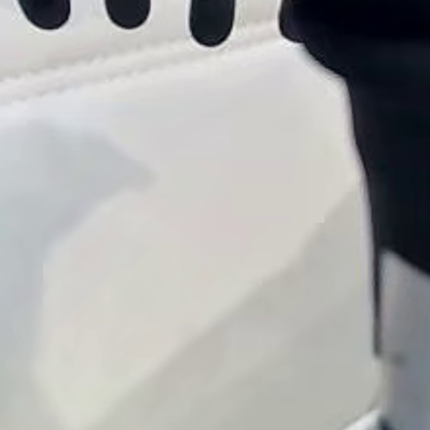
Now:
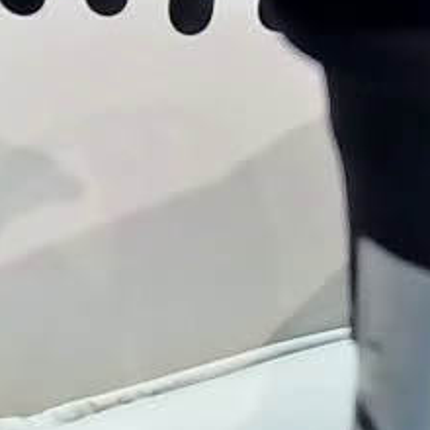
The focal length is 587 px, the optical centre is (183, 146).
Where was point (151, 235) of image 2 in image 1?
[227, 360]
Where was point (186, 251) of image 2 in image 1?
[262, 363]
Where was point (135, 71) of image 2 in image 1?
[180, 213]
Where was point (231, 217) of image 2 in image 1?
[296, 317]
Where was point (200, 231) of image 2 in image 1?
[270, 340]
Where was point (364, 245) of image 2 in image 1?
on the gripper
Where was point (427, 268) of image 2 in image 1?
on the gripper
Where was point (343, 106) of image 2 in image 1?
on the gripper
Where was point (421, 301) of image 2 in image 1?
on the gripper
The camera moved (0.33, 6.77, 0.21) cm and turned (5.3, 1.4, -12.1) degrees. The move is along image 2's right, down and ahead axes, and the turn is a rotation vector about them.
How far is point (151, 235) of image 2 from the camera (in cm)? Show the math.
Same point in image 1: (227, 360)
Lens distortion: small
Corrected for the turn = (227, 360) rotated by (-5.3, -1.4, 12.1) degrees = (161, 427)
Disparity in y = 427 - 235 = 192 px
Pixels from centre = 427 - 146 = 281 px
Depth = (focal length * move down - pixels from centre * move ahead) / disparity = (587 * 6.77 - 281 * 0.21) / 192 = (3973.99 - 59.01) / 192 = 3914.98 / 192 = 20.4 cm
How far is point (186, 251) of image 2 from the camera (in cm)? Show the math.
Same point in image 1: (262, 363)
Lens distortion: small
Corrected for the turn = (262, 363) rotated by (-5.3, -1.4, 12.1) degrees = (196, 437)
Disparity in y = 437 - 251 = 186 px
Pixels from centre = 437 - 146 = 291 px
Depth = (focal length * move down - pixels from centre * move ahead) / disparity = (587 * 6.77 - 291 * 0.21) / 186 = (3973.99 - 61.11) / 186 = 3912.88 / 186 = 21.0 cm
